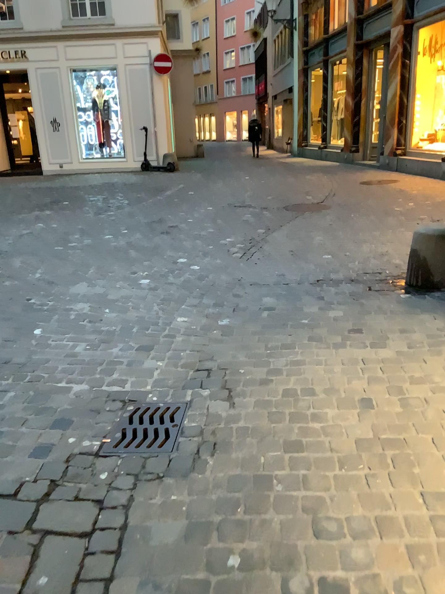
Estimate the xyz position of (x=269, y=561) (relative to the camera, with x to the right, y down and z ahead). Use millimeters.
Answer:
(142, 811, 1472)

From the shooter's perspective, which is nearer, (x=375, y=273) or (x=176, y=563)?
(x=176, y=563)

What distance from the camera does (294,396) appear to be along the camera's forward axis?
233 centimetres

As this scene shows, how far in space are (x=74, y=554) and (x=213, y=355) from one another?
143 centimetres

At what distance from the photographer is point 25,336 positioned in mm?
3164

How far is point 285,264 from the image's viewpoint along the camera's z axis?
4488 millimetres

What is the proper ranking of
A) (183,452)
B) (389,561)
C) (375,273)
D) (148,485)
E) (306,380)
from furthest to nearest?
1. (375,273)
2. (306,380)
3. (183,452)
4. (148,485)
5. (389,561)

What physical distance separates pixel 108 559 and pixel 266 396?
1.05 meters

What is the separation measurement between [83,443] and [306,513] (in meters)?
1.00

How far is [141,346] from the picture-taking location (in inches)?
118

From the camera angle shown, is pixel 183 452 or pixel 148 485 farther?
pixel 183 452

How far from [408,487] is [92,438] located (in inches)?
50.6

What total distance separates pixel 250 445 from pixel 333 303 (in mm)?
1657

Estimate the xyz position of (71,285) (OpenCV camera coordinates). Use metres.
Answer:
(-1.27, -0.04, 4.16)

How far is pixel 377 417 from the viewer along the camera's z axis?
6.90 ft

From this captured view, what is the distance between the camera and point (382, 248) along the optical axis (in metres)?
4.74

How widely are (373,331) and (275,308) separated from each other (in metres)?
0.75

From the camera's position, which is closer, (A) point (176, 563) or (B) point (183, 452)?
(A) point (176, 563)

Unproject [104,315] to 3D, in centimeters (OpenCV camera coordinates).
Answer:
(-83, 18, 347)

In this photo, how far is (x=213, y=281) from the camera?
416cm

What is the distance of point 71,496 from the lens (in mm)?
1798

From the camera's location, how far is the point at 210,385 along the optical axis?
252 cm

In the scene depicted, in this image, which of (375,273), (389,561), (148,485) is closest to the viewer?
(389,561)
